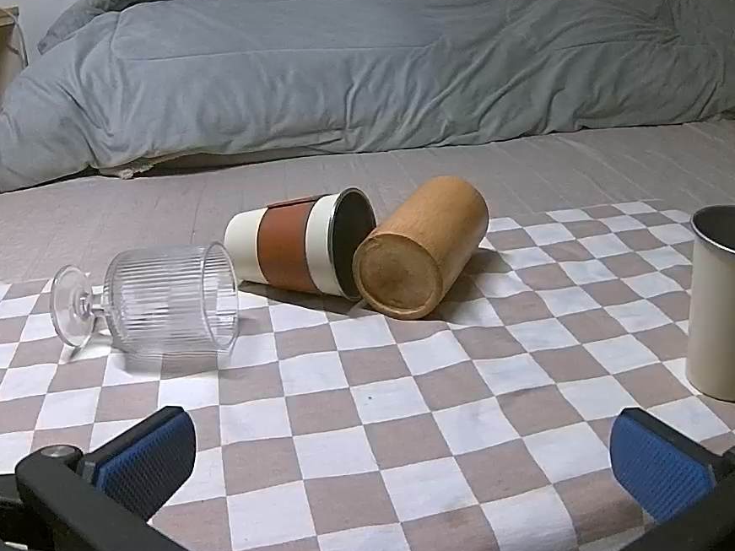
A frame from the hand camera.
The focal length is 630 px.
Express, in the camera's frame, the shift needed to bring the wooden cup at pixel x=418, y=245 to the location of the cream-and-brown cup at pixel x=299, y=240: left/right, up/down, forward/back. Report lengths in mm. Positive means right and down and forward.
[-83, -4, 25]
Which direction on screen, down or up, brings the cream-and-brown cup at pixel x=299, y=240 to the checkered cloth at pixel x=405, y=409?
down
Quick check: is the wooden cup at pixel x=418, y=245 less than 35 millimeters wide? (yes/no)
no
